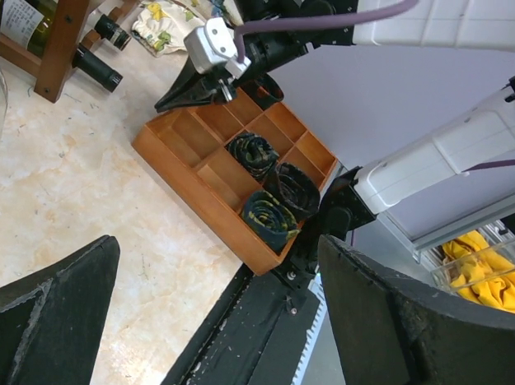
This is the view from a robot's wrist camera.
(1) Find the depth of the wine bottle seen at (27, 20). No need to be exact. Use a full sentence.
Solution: Along the camera's viewing axis, the wine bottle seen at (27, 20) is 0.43 m out.
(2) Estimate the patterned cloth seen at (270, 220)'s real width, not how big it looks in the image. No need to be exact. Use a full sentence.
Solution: The true width of the patterned cloth seen at (270, 220) is 0.08 m.
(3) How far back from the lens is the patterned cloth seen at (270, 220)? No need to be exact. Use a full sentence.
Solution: The range from the camera to the patterned cloth seen at (270, 220) is 0.49 m.
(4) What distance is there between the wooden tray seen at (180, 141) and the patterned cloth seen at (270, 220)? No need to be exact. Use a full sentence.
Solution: The distance from the wooden tray seen at (180, 141) to the patterned cloth seen at (270, 220) is 0.18 m.
